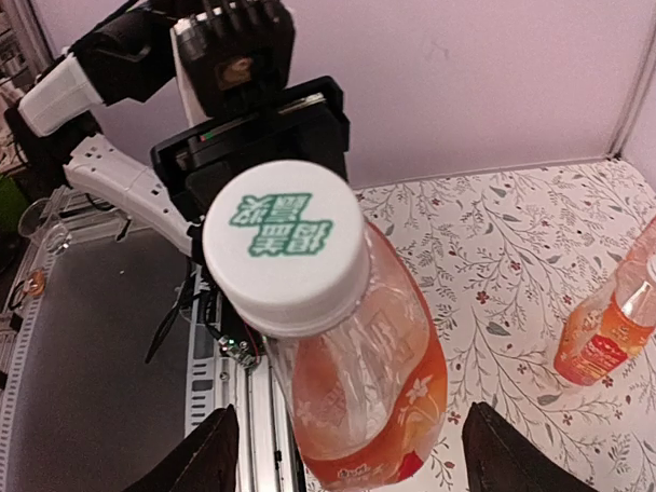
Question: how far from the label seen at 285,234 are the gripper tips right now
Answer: About 0.063 metres

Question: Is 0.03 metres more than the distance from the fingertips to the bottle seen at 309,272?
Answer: No

